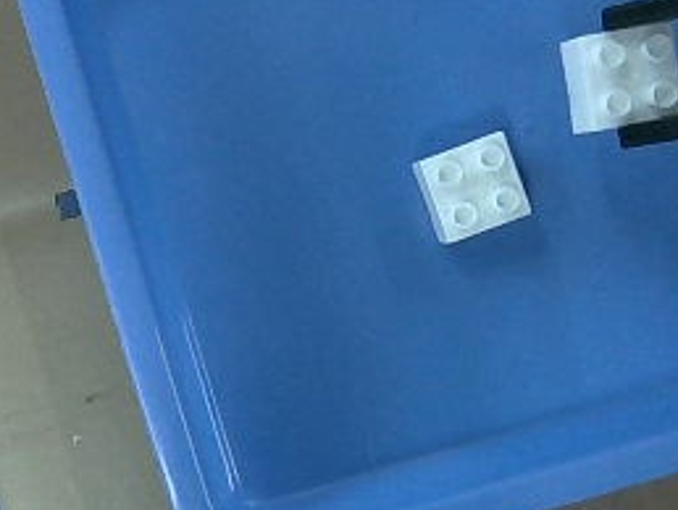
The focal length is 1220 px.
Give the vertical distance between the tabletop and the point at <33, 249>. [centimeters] 0.0cm
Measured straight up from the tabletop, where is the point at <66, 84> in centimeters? 3.2cm
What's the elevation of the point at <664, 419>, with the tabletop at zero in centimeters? 2.0cm
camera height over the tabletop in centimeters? 46.5cm
